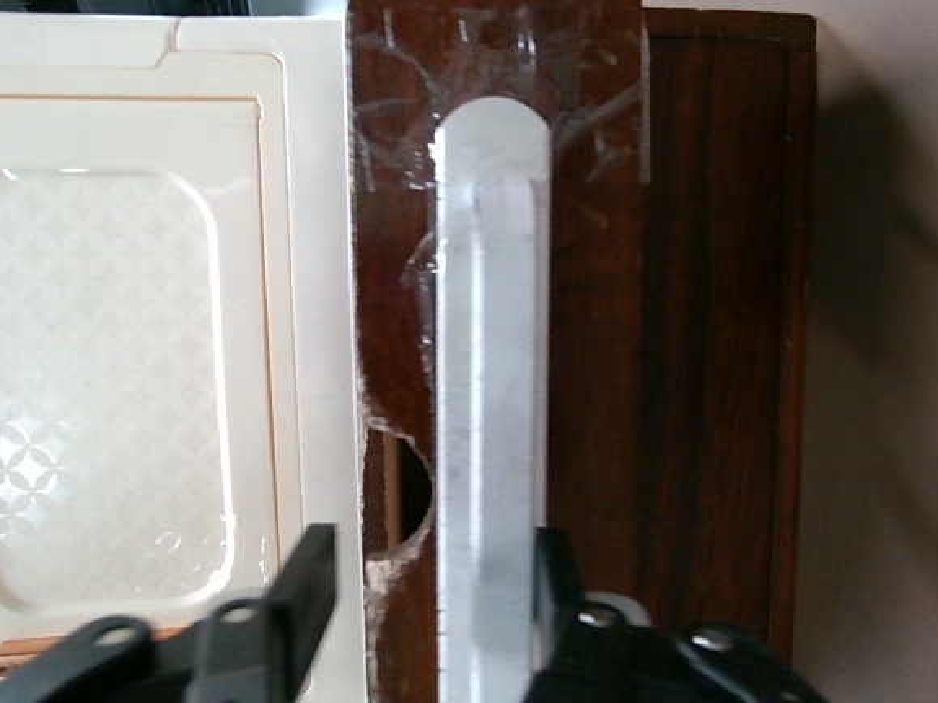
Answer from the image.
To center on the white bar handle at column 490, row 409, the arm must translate right.
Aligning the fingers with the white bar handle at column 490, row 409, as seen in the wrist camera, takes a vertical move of 34 millimeters up.
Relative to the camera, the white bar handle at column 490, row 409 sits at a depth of 149 millimeters.
